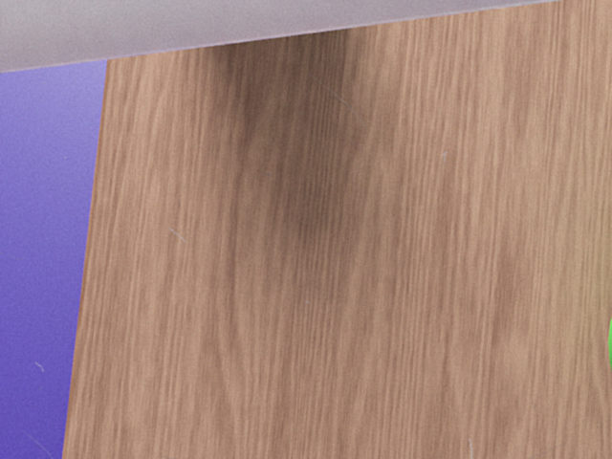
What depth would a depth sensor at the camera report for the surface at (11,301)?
Close to 172.3 cm.
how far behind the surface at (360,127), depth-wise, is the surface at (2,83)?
The surface at (2,83) is farther by 66.1 cm.
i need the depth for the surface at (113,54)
The camera is 45.1 cm from the surface at (113,54).
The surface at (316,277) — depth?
That's 108.3 cm.
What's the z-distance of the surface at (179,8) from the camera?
About 43.8 cm.
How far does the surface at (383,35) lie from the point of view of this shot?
I'd estimate 110.9 cm.
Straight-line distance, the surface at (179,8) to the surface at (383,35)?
Best guess: 67.5 cm.
